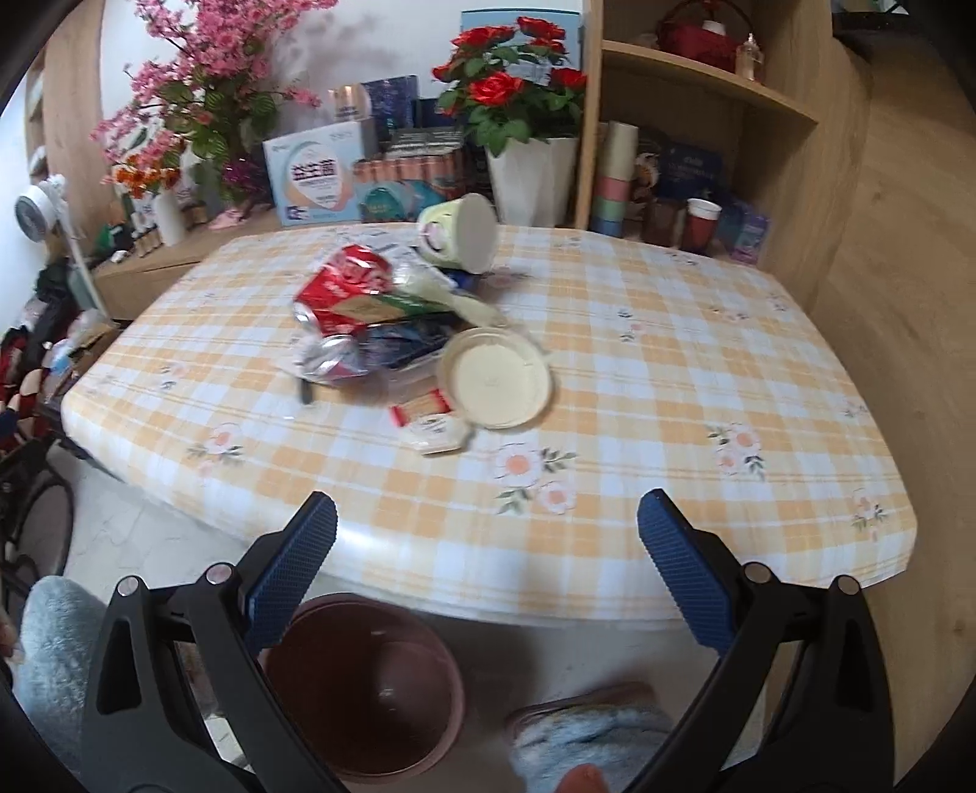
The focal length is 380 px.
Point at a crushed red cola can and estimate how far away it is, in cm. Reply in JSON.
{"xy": [342, 290], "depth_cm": 34.5}
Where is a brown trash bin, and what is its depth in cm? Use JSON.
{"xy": [366, 678], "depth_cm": 49.1}
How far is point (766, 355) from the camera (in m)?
0.376
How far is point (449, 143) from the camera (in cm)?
66.7
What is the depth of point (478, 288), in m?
0.456
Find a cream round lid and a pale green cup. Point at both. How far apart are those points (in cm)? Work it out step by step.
Cream round lid: pixel (496, 378), depth ≈ 33.0 cm
Pale green cup: pixel (461, 232), depth ≈ 34.5 cm
Gap in the image plane ≈ 14.8 cm
Depth gap = 34.5 - 33.0 = 1.5 cm
Straight-line distance = √(gap in the image plane² + depth gap²) = √(14.8² + 1.5²) = 14.9 cm
